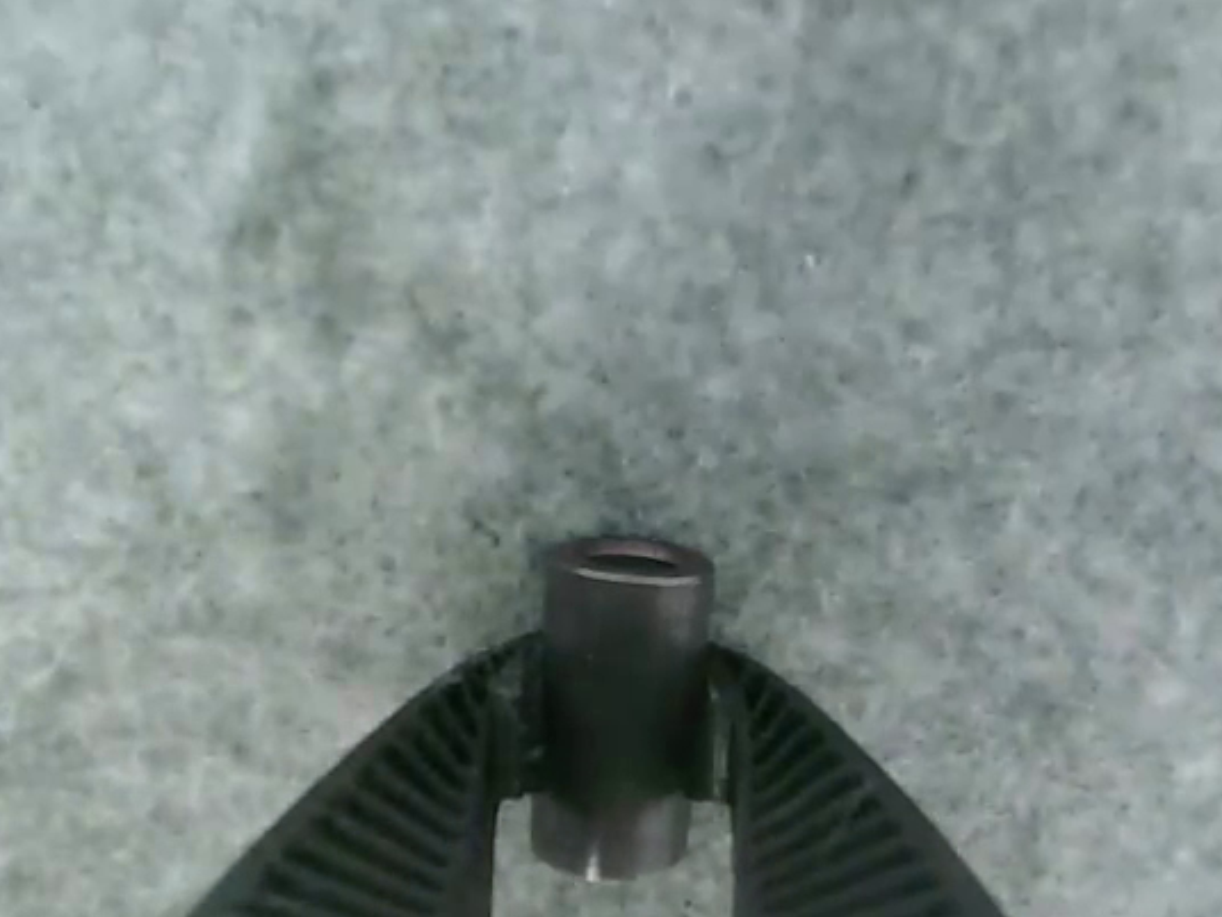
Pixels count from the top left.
Looking at the picture, what's the actual width of the black cylindrical sleeve?

1.8 cm.

Could you tell me how long the black cylindrical sleeve is in the real world?

3.7 cm.

Guess how far the black cylindrical sleeve is from the lens.

10.6 cm.

